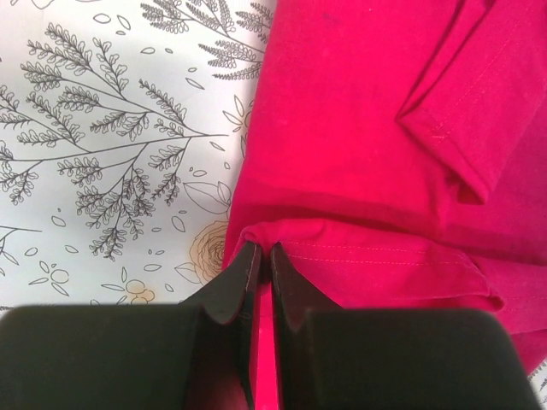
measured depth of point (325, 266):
6.4 inches
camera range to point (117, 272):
6.8 inches
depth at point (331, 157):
6.5 inches
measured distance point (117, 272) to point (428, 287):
6.3 inches
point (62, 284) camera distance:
6.7 inches
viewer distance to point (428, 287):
6.6 inches
